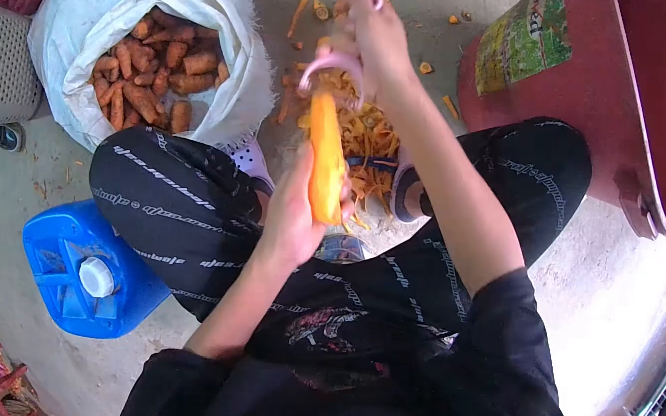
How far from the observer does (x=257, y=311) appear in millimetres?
319

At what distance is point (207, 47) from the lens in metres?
0.599

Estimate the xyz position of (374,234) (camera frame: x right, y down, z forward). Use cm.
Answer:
(10.1, 6.4, 73.6)

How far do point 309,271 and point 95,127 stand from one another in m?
0.560

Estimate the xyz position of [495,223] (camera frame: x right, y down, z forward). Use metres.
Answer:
(0.152, 0.016, 0.258)

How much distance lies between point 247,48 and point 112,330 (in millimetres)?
598

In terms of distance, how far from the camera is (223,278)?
1.094ft

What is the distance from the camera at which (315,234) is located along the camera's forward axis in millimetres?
315

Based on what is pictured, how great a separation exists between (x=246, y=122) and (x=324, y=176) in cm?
38.6

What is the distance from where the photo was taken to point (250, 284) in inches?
11.75

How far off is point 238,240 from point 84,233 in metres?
0.299

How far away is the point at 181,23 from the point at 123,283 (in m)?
0.578

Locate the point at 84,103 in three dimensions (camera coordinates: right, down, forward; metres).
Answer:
(-0.546, -0.228, 0.484)

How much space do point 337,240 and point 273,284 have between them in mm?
397

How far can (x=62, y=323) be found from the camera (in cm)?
42.0

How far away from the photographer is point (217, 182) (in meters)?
0.378

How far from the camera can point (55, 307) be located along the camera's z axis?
1.381ft

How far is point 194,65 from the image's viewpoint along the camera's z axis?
1.908 ft
